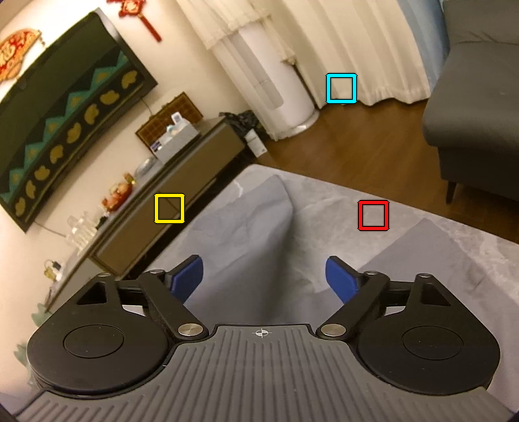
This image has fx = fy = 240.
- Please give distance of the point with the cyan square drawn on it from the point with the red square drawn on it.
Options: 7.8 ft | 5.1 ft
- 5.1 ft
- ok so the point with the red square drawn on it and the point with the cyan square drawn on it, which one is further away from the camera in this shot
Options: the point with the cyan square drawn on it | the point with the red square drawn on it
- the point with the cyan square drawn on it
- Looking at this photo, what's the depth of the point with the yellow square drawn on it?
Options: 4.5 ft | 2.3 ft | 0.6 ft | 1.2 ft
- 4.5 ft
